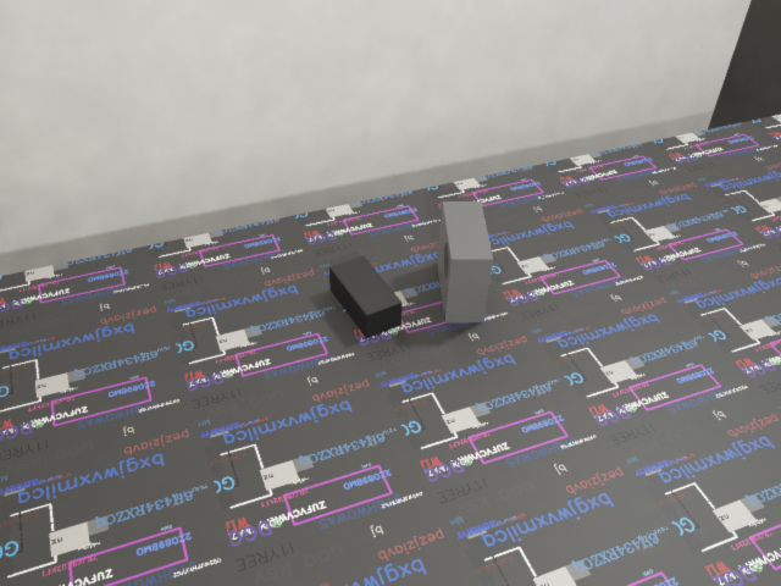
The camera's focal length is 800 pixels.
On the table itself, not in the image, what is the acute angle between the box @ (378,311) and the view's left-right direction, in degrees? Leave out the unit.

61

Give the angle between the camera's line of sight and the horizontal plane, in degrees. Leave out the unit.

42

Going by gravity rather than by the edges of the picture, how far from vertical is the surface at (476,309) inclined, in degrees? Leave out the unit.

0

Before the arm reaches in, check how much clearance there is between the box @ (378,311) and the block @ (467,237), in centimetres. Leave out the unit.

5.1

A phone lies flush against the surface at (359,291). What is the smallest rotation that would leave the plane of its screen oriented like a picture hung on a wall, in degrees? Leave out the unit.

89

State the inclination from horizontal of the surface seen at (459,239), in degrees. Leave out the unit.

0

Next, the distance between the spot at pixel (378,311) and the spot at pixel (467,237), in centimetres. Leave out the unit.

12.8

